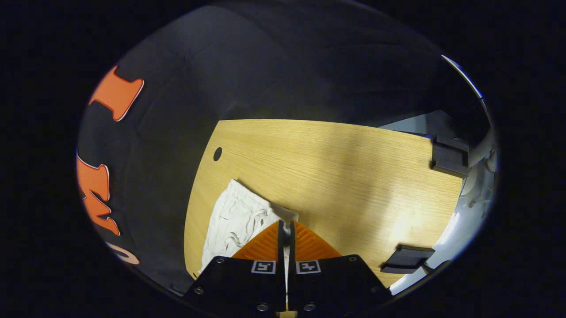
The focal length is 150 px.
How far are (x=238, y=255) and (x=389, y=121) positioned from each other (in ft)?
3.583

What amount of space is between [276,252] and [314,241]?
0.109 feet

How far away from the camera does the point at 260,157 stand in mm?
318

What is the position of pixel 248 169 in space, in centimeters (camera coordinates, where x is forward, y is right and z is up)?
(32.7, -8.4, -1.8)

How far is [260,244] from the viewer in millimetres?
91

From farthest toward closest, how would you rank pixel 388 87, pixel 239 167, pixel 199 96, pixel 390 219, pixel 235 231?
1. pixel 388 87
2. pixel 199 96
3. pixel 239 167
4. pixel 235 231
5. pixel 390 219

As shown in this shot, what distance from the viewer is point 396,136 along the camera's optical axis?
0.172 metres

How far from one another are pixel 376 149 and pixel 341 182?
0.274ft

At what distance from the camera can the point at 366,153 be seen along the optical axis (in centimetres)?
19.6

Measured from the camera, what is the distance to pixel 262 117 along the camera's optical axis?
1.979 ft

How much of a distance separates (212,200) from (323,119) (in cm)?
67.1

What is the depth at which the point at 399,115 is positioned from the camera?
667 millimetres

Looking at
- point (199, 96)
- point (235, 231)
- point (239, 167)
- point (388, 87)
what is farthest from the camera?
point (388, 87)

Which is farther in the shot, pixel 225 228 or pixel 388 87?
pixel 388 87

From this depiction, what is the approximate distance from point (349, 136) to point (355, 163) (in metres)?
0.057

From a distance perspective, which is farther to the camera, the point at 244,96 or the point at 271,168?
the point at 244,96

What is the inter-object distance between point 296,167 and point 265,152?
0.305 feet

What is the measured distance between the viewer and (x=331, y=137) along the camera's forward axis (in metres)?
0.240

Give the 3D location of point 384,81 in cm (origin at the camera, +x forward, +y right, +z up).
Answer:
(47.8, 52.6, 48.4)

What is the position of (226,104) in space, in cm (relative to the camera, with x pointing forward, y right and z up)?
(49.6, -23.4, 26.9)

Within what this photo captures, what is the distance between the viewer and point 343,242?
16.6cm

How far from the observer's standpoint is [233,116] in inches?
21.74

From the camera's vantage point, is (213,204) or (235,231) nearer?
(235,231)
